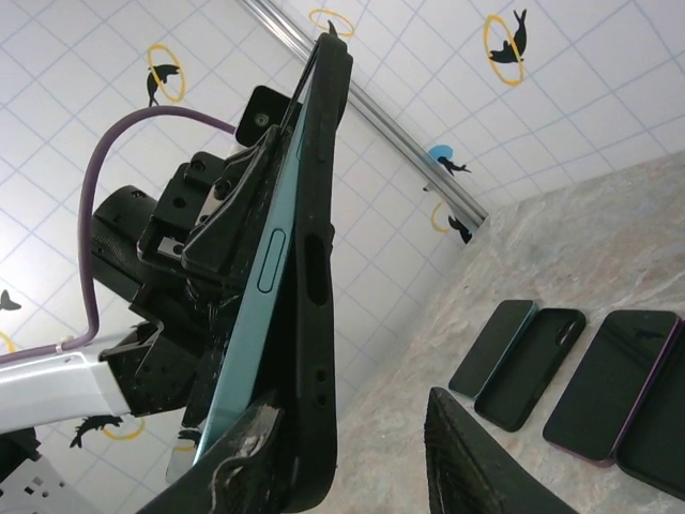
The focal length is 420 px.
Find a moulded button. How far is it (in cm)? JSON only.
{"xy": [268, 275], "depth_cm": 9.6}
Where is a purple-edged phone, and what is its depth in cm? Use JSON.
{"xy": [593, 412], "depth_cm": 34.8}
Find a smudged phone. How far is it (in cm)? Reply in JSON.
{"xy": [505, 327], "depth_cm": 53.1}
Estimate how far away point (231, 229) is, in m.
0.194
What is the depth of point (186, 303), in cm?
29.8
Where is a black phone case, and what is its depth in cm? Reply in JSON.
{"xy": [510, 395], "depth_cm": 44.4}
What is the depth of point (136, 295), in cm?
29.7
